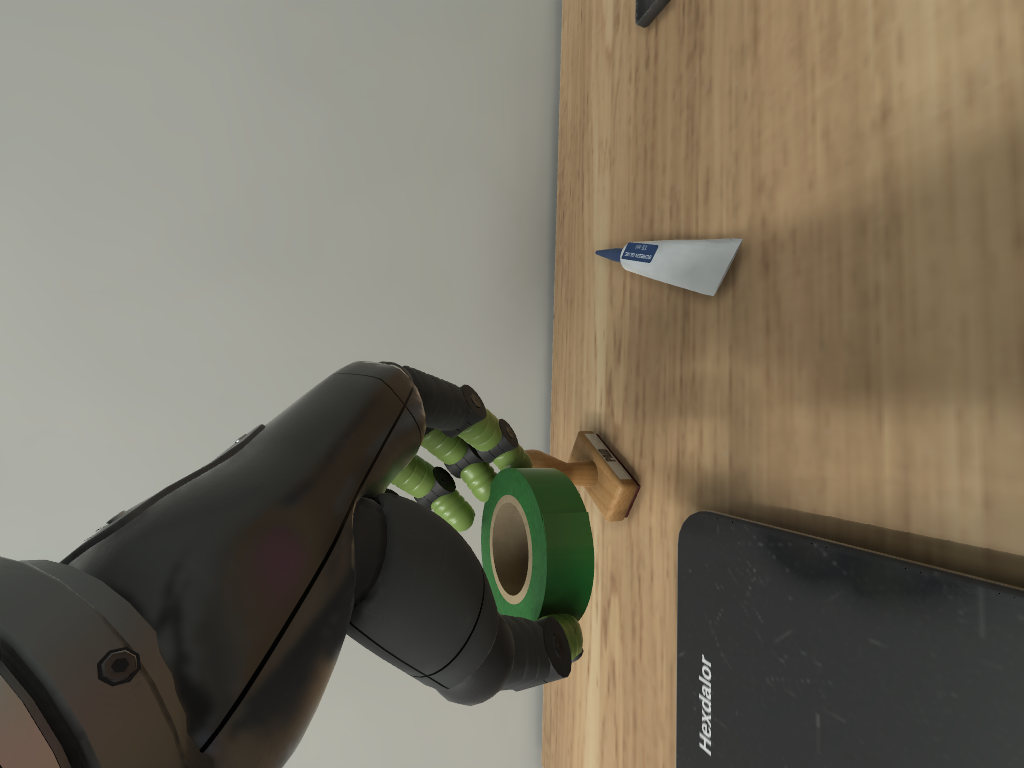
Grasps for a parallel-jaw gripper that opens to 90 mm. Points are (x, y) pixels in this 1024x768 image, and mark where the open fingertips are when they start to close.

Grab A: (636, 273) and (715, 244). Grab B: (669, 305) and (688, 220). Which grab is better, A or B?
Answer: B

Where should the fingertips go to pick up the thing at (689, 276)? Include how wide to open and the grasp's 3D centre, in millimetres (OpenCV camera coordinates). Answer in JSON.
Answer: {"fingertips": [[667, 303], [692, 218]], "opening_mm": 47, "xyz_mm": [94, -68, 261]}

